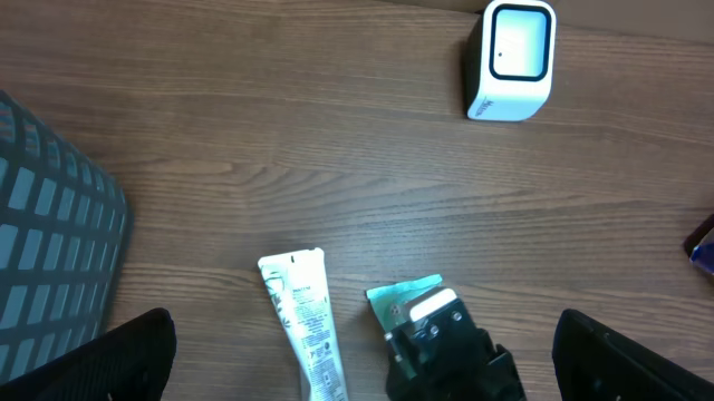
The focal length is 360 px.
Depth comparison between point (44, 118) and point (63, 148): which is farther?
point (44, 118)
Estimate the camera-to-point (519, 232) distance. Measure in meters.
0.449
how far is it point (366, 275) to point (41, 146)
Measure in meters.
0.309
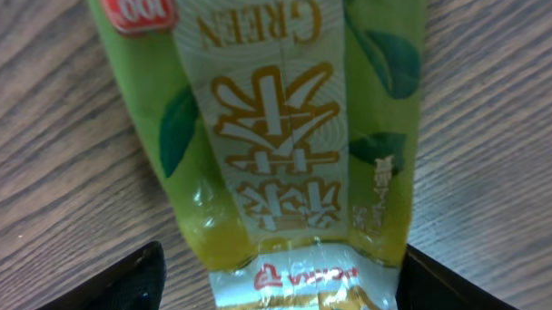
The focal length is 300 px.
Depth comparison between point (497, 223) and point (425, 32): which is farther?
point (497, 223)
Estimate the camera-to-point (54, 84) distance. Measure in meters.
0.093
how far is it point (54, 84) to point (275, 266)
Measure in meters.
0.089
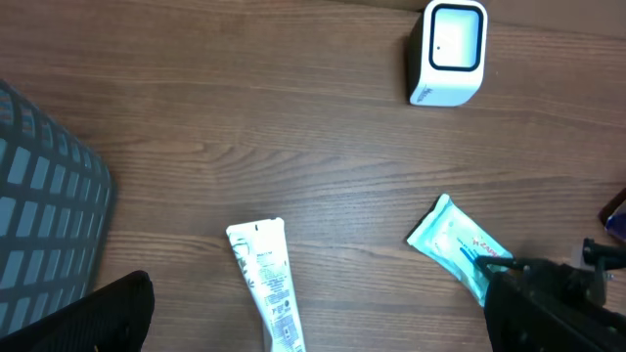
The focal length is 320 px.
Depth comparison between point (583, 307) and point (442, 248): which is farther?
point (442, 248)
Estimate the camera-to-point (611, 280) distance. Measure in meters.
0.446
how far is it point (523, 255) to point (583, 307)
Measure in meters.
0.137
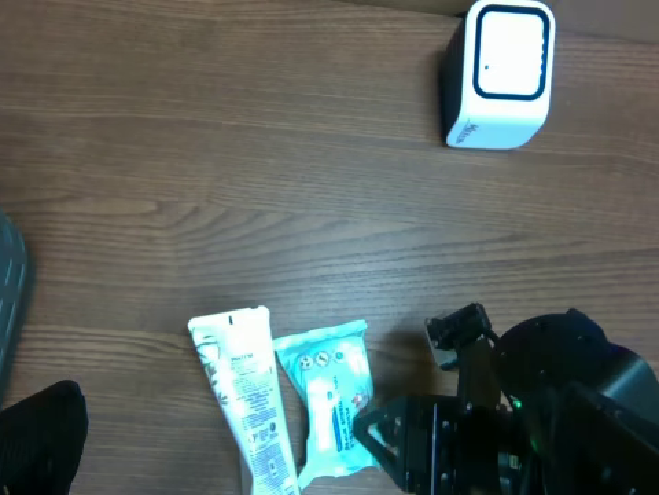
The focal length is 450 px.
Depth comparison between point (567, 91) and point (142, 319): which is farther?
point (567, 91)
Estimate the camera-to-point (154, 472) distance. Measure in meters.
0.375
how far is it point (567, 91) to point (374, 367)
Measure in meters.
0.383
